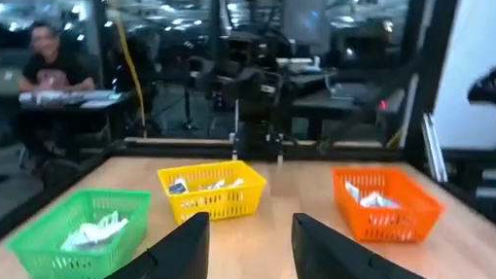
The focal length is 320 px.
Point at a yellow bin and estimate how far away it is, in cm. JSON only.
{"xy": [230, 202], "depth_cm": 47.6}
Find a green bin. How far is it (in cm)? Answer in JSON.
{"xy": [57, 267], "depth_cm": 33.9}
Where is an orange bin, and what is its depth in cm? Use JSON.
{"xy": [403, 224], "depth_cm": 41.2}
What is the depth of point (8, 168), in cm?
280.9
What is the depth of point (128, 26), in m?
2.46
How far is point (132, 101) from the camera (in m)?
2.25
